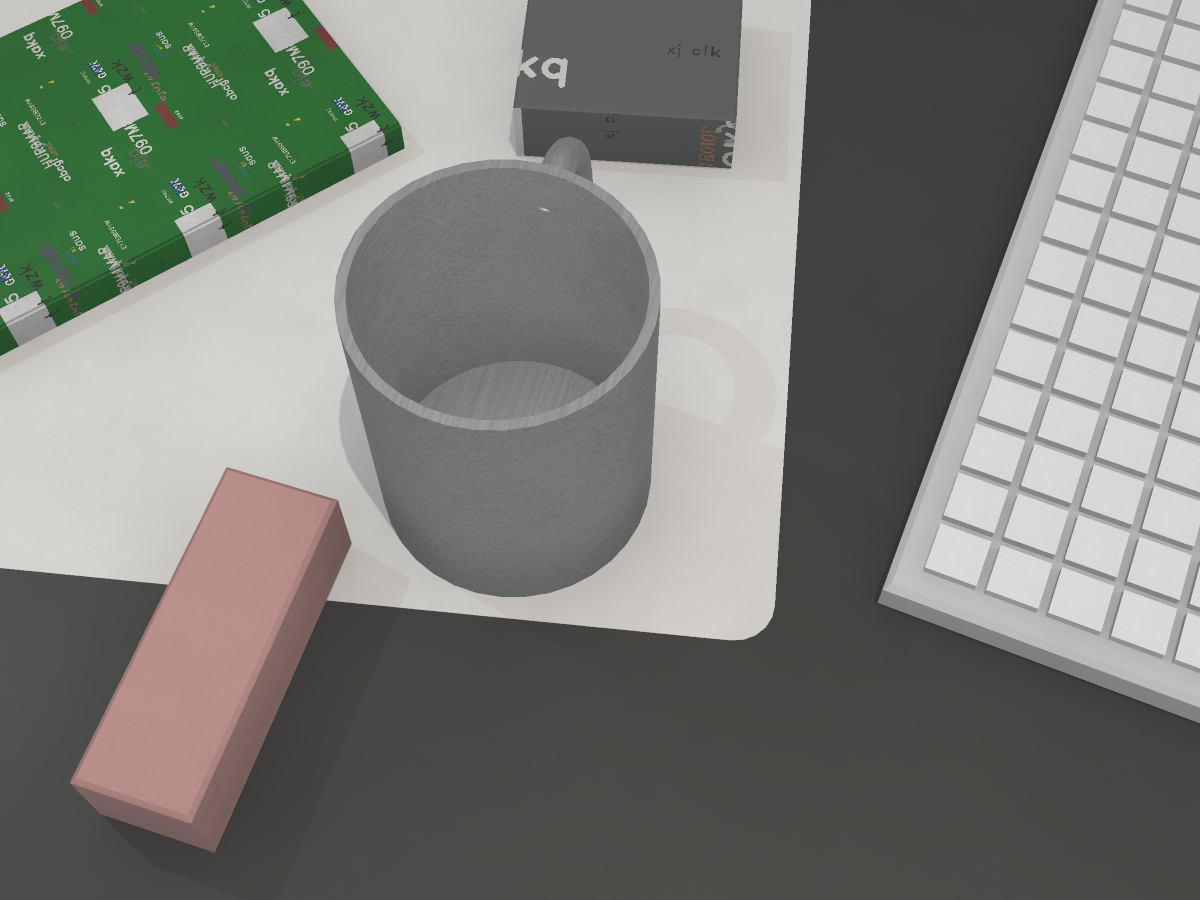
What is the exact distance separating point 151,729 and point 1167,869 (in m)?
0.288

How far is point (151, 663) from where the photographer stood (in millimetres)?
452

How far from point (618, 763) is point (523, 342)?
140 millimetres

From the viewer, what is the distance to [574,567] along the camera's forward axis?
0.488 m

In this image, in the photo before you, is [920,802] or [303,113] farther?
[303,113]

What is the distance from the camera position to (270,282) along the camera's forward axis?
0.554 metres

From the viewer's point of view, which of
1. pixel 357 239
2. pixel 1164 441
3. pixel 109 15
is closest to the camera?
pixel 357 239

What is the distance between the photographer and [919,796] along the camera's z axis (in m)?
0.467

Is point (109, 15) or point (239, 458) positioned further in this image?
point (109, 15)

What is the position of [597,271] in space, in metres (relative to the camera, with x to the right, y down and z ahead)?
(-0.001, -0.052, 0.471)

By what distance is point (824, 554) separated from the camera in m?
0.504

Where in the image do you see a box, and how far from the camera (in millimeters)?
(631, 79), 561 millimeters

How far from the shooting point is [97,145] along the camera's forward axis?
1.856 feet

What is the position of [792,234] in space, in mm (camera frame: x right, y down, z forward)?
(67, -75, 563)

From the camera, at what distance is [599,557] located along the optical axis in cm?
49.3

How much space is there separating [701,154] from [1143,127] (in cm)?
15.5

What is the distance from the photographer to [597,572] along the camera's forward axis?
19.72 inches
